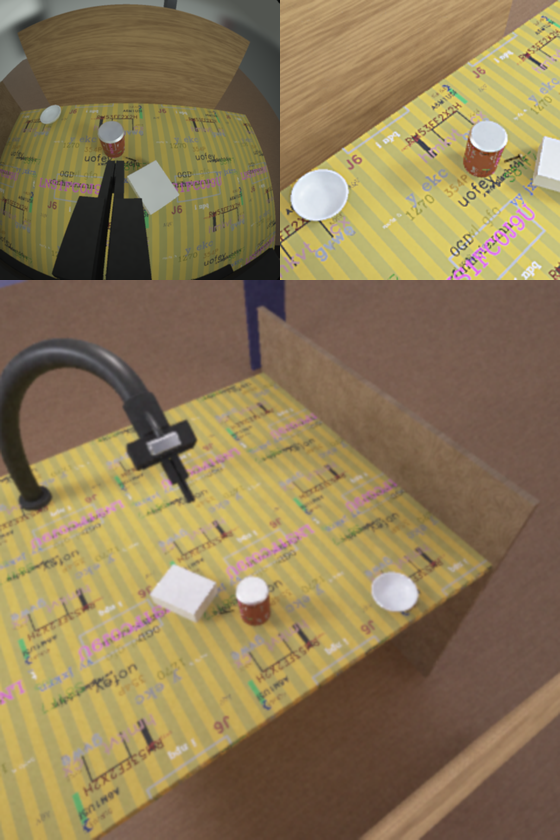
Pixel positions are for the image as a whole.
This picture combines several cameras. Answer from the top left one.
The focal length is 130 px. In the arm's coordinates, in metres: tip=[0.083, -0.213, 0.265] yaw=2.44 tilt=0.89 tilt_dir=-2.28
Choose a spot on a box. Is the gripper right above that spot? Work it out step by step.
Box: at (152, 187)
Spot straight below the gripper: (123, 196)
Offset right in the image ≈ 0.081 m
Offset up in the image ≈ 0.017 m
Image right, in the arm's axes = (cos(yaw), sin(yaw)) = (cos(2.44), sin(2.44)) = (-0.764, 0.645)
Image up, in the arm's axes = (-sin(yaw), cos(yaw)) = (-0.645, -0.764)
Move = offset right × image right + offset up × image up = 0.081 × (-0.764, 0.645) + 0.017 × (-0.645, -0.764) = (-0.073, 0.039) m
Target = tip + move = (0.083, -0.213) + (-0.073, 0.039) = (0.010, -0.174) m
Length of the move = √((-0.073)² + 0.039²) = 0.083 m
Lined up (within 0.02 m)? 0.083 ≥ 0.02, so no
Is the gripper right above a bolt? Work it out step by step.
Bolt: at (134, 160)
Spot straight below the gripper: (123, 196)
Offset right in the image ≈ 0.035 m
Offset up in the image ≈ 0.113 m
Image right, in the arm's axes = (cos(yaw), sin(yaw)) = (cos(2.44), sin(2.44)) = (-0.764, 0.645)
Image up, in the arm's axes = (-sin(yaw), cos(yaw)) = (-0.645, -0.764)
Move = offset right × image right + offset up × image up = 0.035 × (-0.764, 0.645) + 0.113 × (-0.645, -0.764) = (-0.100, -0.064) m
Target = tip + move = (0.083, -0.213) + (-0.100, -0.064) = (-0.017, -0.277) m
Length of the move = √((-0.100)² + (-0.064)²) = 0.119 m
Lined up (within 0.02 m)? 0.119 ≥ 0.02, so no
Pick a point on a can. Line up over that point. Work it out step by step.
Can: at (112, 139)
Spot straight below the gripper: (123, 196)
Offset right in the image ≈ -0.028 m
Offset up in the image ≈ 0.132 m
Image right, in the arm's axes = (cos(yaw), sin(yaw)) = (cos(2.44), sin(2.44)) = (-0.764, 0.645)
Image up, in the arm's axes = (-sin(yaw), cos(yaw)) = (-0.645, -0.764)
Move = offset right × image right + offset up × image up = -0.028 × (-0.764, 0.645) + 0.132 × (-0.645, -0.764) = (-0.064, -0.119) m
Target = tip + move = (0.083, -0.213) + (-0.064, -0.119) = (0.019, -0.332) m
Length of the move = √((-0.064)² + (-0.119)²) = 0.135 m
Lined up before moving (within 0.02 m)? 0.135 ≥ 0.02, so no
